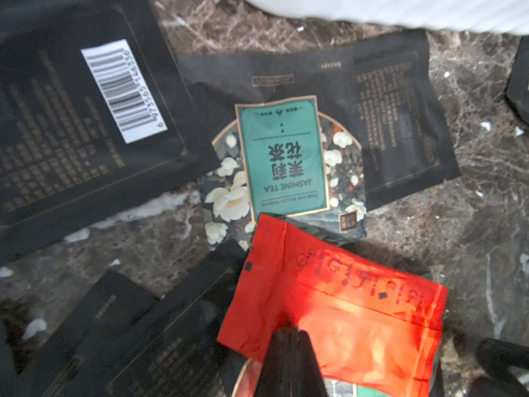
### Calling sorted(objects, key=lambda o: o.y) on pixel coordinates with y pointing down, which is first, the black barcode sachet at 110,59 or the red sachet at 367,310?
the black barcode sachet

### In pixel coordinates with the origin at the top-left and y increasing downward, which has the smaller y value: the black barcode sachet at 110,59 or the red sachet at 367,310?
the black barcode sachet

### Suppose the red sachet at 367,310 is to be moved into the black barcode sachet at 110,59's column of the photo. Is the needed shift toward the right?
no

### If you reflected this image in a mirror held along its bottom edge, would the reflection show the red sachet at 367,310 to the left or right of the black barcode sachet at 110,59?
right

